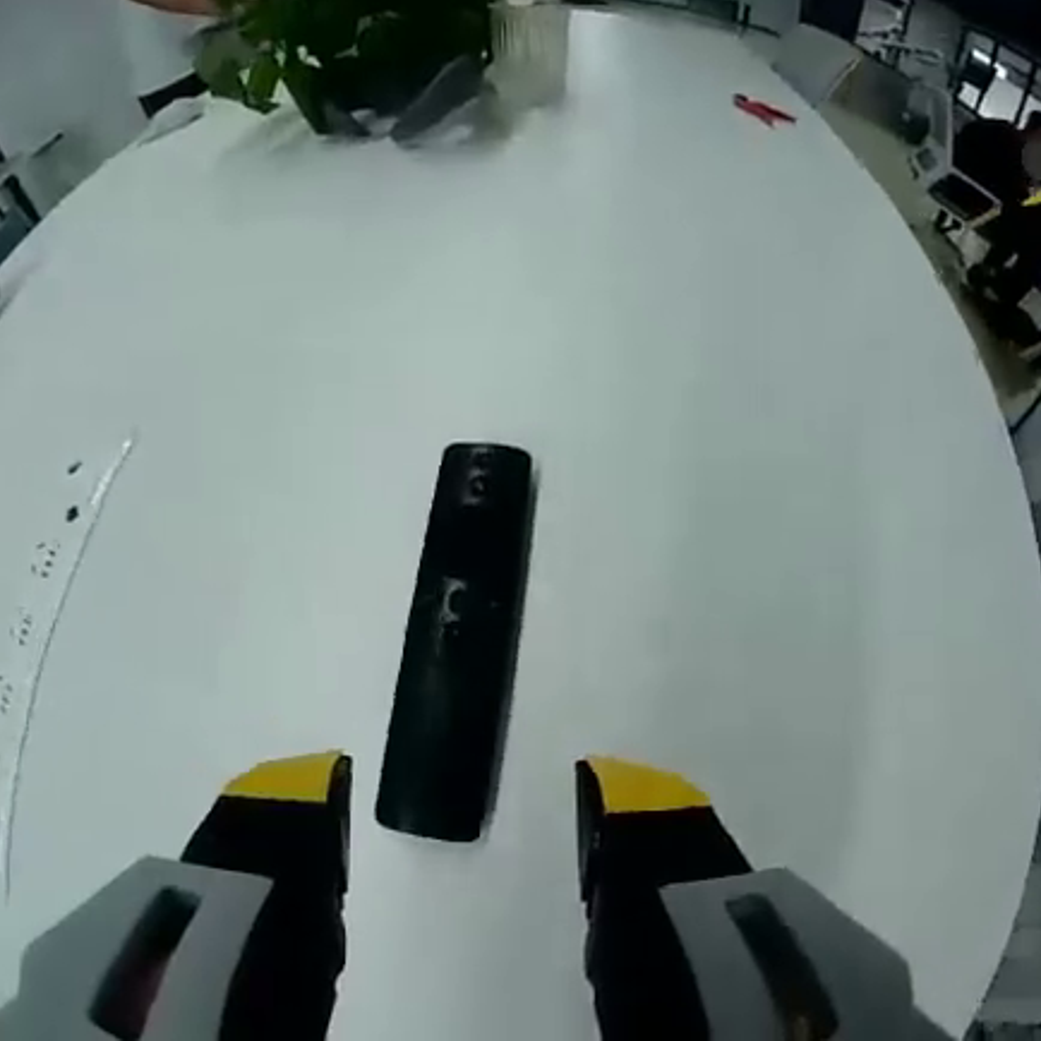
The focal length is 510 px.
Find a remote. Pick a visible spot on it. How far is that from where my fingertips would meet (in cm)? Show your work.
Where the fingertips would meet: pixel (458, 700), depth ≈ 12.4 cm
Remote: pixel (461, 634), depth ≈ 17.4 cm
Ahead = object depth − fingertip depth = 17.4 − 12.4 = 5.0 cm
Right of the fingertips ≈ 0.0 cm
Down from the fingertips ≈ -0.5 cm
Straight-line distance = √(ahead² + right² + down²) = √(5.0² + 0.0² + (-0.5)²) = 5.0 cm
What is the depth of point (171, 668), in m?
0.19
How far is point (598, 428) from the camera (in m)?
0.22
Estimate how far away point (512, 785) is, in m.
0.16
